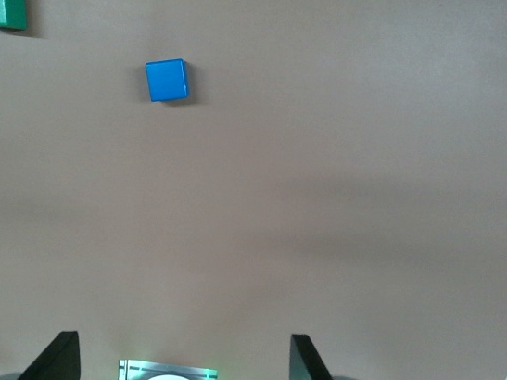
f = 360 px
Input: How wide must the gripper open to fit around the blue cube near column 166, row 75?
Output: Around 5.1 cm, I'd say.
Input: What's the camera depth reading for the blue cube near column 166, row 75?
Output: The blue cube near column 166, row 75 sits about 47.2 cm away.
